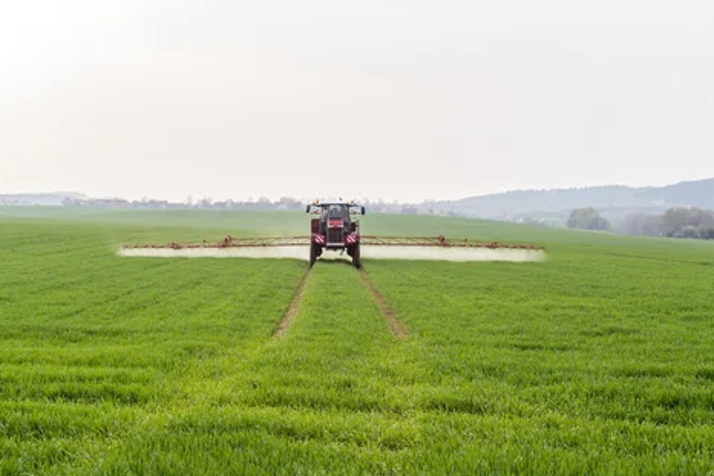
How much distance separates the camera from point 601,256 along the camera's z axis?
177 feet

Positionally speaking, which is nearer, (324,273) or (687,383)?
(687,383)

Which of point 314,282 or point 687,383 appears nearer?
point 687,383

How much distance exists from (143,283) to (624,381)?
20.3 meters

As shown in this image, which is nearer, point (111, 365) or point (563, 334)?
point (111, 365)

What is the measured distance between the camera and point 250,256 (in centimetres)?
3802

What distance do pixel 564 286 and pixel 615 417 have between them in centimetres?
1920

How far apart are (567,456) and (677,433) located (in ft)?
7.06

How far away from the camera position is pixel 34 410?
603cm

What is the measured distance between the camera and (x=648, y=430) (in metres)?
6.17

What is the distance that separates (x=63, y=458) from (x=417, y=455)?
3.95 m

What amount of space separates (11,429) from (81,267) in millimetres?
25938

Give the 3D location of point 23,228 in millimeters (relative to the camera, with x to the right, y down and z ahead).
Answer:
(-51225, -1336, 67719)

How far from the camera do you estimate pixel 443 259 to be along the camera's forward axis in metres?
40.8

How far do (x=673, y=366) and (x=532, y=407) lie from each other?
4532mm

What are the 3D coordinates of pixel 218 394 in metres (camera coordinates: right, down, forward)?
(-2.34, 2.64, 7.44)

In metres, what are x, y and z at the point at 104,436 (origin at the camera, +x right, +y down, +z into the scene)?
(-3.21, 2.54, 5.54)

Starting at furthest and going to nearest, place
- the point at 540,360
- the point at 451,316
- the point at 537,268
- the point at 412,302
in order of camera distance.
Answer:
the point at 537,268 → the point at 412,302 → the point at 451,316 → the point at 540,360

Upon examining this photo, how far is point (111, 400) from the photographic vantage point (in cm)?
702

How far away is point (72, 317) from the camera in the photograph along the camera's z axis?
13.9m

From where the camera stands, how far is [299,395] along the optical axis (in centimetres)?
745

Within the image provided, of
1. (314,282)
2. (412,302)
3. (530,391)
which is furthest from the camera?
(314,282)

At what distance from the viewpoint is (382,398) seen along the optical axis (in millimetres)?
7545
